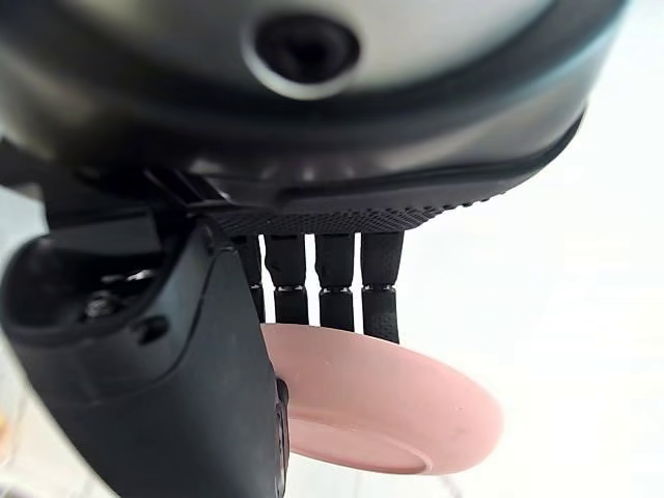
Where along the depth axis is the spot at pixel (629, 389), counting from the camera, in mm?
400 mm
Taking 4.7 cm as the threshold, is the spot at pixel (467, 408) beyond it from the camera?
yes
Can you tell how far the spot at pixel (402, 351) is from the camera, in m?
0.111 m
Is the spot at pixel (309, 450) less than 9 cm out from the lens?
no
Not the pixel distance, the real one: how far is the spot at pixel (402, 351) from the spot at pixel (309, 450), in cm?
12.0 cm
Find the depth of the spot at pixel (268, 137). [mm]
53 mm
